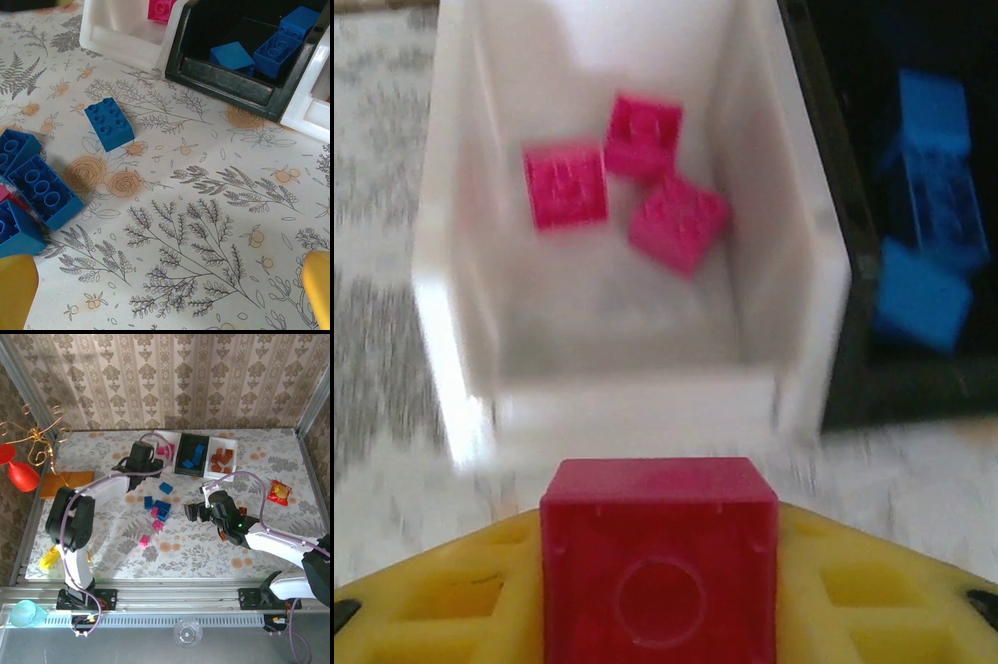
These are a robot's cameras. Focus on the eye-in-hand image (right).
Q: How much distance lies between the glossy magenta brick at x=660, y=558 and the black tray at x=943, y=396, point to point? Reply in plain English.
A: Just about 14.9 cm.
Q: Please tell me the depth of the black tray at x=943, y=396 as seen from the camera. Reply in plain English.
A: Roughly 18.5 cm.
Q: Which is nearest the camera out of the spot at x=378, y=520 and the glossy magenta brick at x=660, y=558? Reply in plain English.
A: The glossy magenta brick at x=660, y=558 is nearer.
